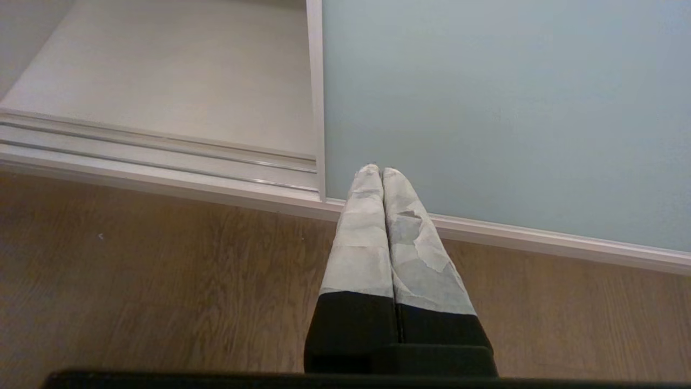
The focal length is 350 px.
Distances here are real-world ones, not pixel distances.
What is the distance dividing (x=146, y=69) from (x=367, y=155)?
2.085 ft

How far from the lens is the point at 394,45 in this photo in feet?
1.09

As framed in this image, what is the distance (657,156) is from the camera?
0.44 m

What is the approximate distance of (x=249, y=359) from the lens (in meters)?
0.65

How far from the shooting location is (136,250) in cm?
72.0

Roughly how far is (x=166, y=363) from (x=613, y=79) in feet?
2.55

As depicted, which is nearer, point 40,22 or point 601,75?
point 601,75

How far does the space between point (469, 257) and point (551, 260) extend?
0.19 metres

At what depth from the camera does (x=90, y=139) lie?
29.14 inches

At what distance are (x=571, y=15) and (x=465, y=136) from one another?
0.18 metres

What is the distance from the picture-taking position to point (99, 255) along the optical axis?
2.332 ft

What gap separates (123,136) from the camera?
2.447 feet

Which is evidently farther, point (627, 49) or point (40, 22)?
point (40, 22)

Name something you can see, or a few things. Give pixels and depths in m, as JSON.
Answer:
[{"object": "wood floor", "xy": [135, 281], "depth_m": 0.695}, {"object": "door", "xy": [513, 108], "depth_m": 0.390}]

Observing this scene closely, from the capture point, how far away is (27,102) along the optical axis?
0.76 metres

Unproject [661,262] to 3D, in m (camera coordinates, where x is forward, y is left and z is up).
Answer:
(0.738, -0.679, -0.146)

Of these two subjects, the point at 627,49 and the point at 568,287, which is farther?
the point at 568,287

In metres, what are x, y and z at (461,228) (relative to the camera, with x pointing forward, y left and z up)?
(0.709, -0.234, -0.067)
